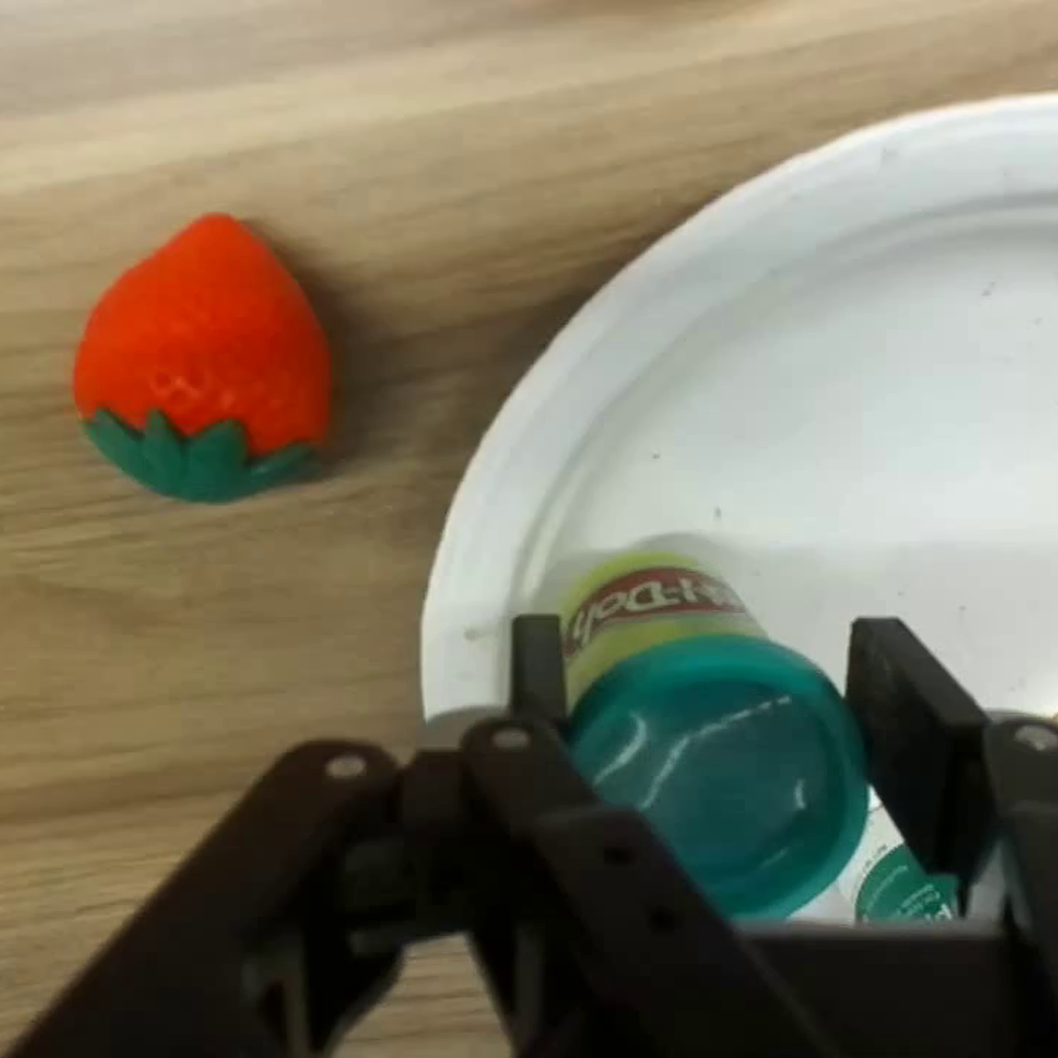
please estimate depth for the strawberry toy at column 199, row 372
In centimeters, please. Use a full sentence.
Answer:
Measured from the camera, the strawberry toy at column 199, row 372 is 16.8 centimeters away.
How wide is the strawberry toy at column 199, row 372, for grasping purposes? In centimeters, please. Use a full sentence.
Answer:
The strawberry toy at column 199, row 372 has a width of 4.2 centimeters.
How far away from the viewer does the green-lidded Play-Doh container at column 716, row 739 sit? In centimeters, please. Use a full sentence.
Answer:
Measured from the camera, the green-lidded Play-Doh container at column 716, row 739 is 15.8 centimeters away.
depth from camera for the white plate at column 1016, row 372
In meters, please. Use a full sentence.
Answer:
The depth of the white plate at column 1016, row 372 is 0.210 meters.
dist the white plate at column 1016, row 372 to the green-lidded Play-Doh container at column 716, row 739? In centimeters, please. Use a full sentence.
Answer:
distance from the white plate at column 1016, row 372 to the green-lidded Play-Doh container at column 716, row 739 is roughly 10.5 centimeters
